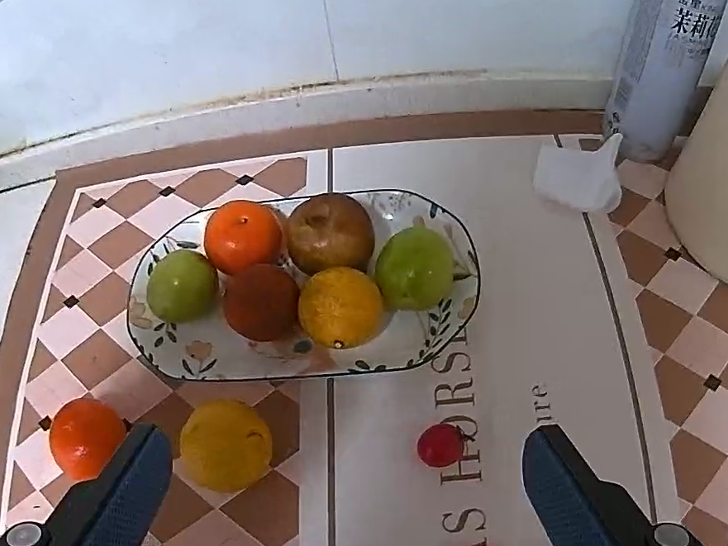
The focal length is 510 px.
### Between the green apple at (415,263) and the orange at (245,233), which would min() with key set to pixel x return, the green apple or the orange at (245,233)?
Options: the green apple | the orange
the orange

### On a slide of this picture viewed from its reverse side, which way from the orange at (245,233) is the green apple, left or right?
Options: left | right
left

